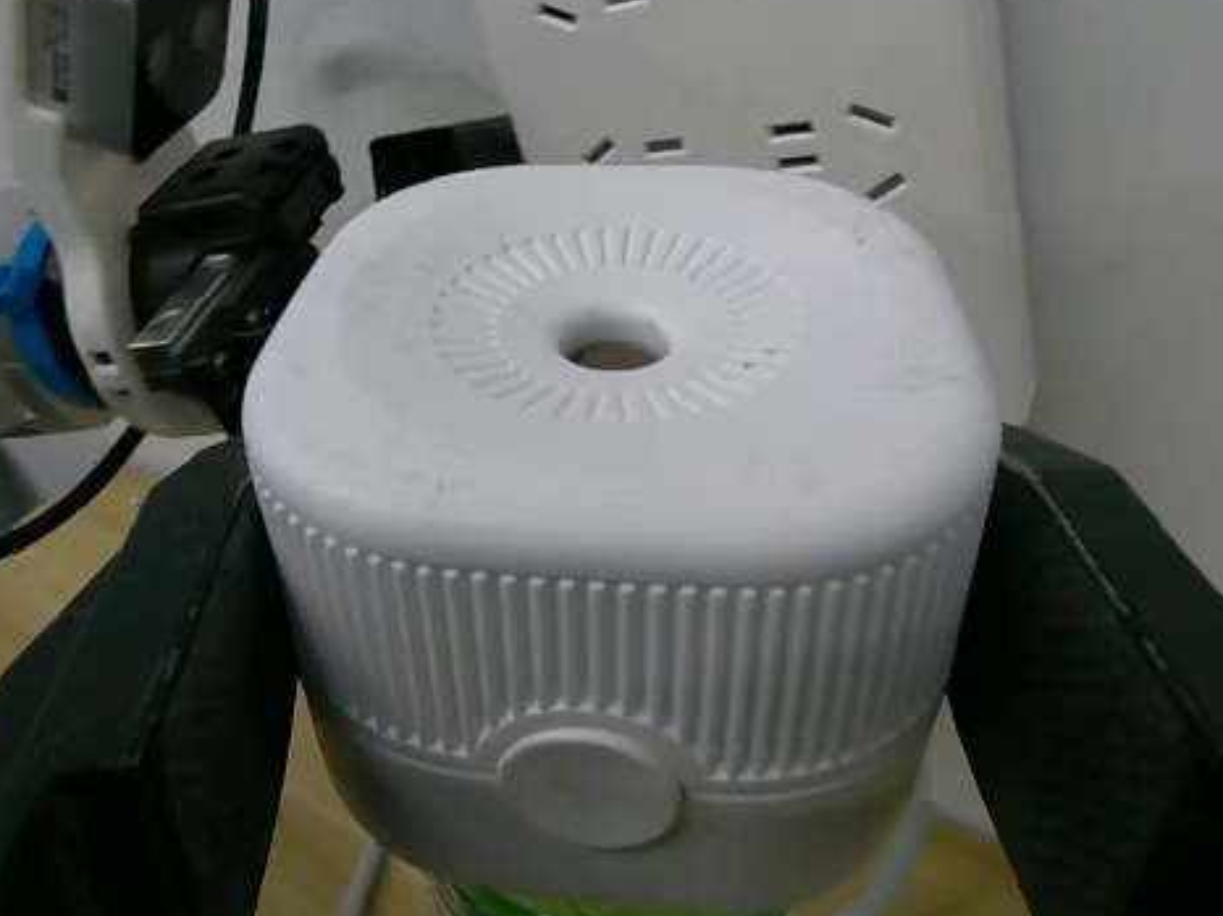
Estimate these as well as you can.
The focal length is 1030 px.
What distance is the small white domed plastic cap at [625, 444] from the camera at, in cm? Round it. Approx. 7 centimetres
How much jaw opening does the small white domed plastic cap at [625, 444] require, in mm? Approx. 50 millimetres
